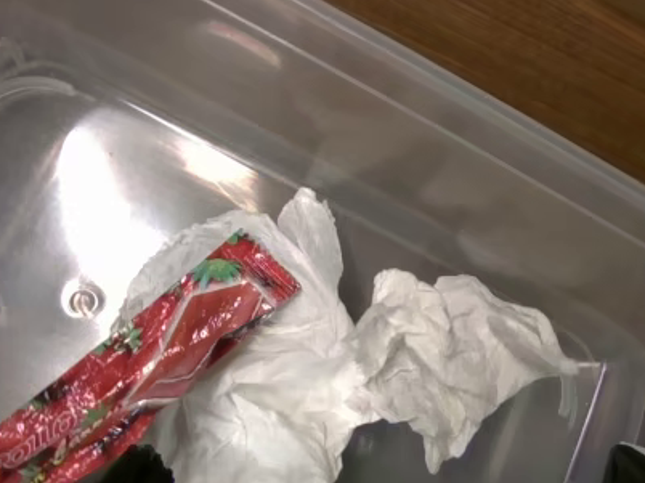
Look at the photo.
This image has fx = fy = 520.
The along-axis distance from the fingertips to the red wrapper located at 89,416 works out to 5.3 cm.
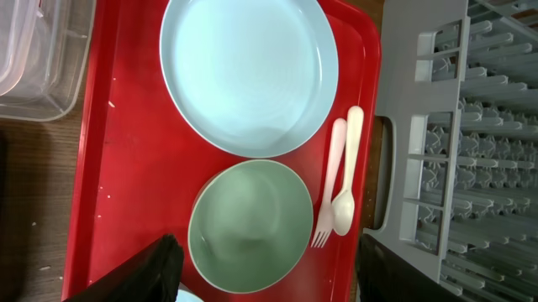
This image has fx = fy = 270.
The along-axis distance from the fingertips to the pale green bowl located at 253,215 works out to 15.4 cm.
